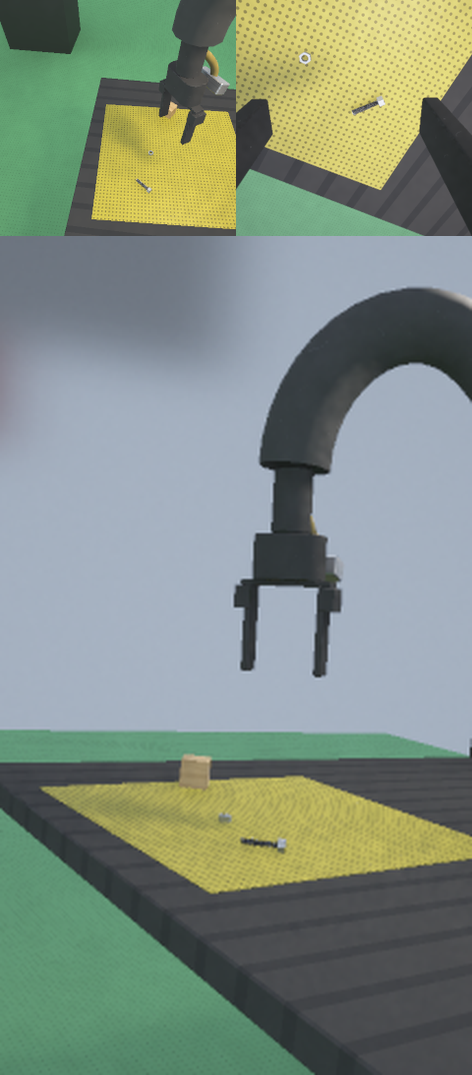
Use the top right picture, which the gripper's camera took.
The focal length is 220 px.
what's the forward distance to the bolt from the fingertips along the tool axis
(Unit: cm) Digits only. Answer: 16.3
Estimate how much forward motion is left before the fingertips draw even with the nut. (Unit: cm) Digits only. Answer: 16.4
Looking at the image, is the nut situated on the gripper's left or right? Answer: left
For this frame, decide whether the end effector is aligned with the bolt to within 3 cm. Answer: No.
